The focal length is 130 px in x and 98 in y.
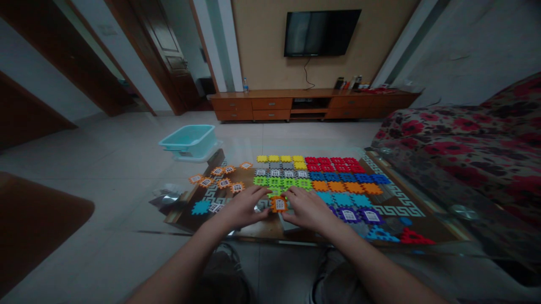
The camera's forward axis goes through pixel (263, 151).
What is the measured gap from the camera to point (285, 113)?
1.787 meters

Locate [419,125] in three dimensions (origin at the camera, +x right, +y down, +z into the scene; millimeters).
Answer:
(1016, -221, 850)

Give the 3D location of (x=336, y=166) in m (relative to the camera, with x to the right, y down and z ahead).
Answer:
(0.323, 0.088, 0.576)

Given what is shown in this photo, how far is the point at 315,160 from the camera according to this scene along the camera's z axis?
60.8 centimetres

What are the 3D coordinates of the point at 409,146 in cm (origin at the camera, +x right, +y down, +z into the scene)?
(98.4, -4.0, 87.6)

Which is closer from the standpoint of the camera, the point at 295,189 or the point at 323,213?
the point at 323,213

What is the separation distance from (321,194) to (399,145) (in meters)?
0.960

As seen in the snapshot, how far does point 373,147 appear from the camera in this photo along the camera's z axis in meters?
1.196

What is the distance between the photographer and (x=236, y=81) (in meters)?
1.788

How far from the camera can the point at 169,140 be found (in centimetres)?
60.8

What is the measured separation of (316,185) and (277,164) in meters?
0.190

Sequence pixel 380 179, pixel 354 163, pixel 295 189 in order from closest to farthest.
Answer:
pixel 295 189
pixel 380 179
pixel 354 163

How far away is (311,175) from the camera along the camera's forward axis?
52.9cm

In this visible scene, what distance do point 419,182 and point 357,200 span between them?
0.857 m

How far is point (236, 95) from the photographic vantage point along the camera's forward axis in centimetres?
196.3

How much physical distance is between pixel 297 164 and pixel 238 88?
186.3cm

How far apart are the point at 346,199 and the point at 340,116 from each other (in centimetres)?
178.8

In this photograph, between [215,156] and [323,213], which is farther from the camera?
[215,156]

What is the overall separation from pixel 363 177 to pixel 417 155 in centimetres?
68.2

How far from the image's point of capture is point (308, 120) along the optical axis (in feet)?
6.439

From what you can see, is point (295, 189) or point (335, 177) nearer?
point (295, 189)

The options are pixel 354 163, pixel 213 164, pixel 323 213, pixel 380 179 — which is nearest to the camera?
pixel 323 213

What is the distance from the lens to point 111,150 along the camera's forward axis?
1604 mm
